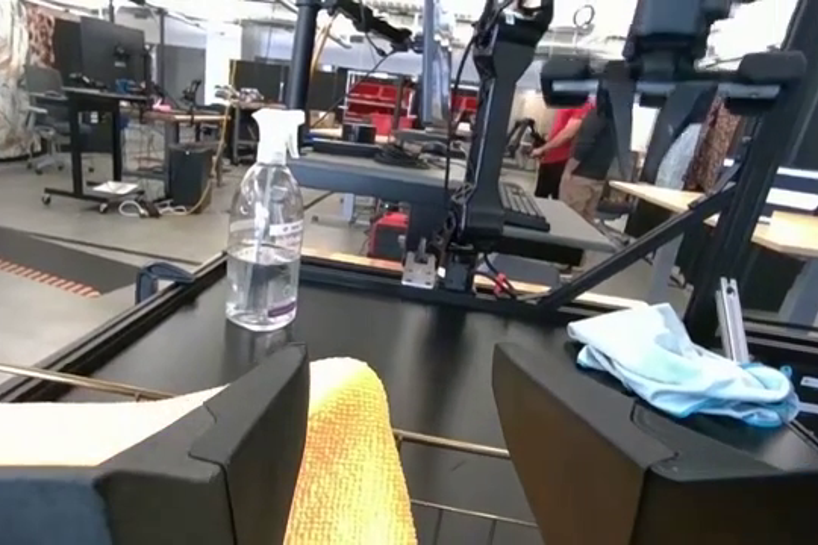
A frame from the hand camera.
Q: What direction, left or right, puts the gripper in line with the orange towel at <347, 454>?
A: Left.
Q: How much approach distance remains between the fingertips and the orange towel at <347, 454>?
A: Approximately 1.7 cm.
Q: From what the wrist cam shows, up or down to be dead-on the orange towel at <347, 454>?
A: Down.
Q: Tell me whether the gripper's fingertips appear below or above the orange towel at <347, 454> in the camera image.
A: Above.
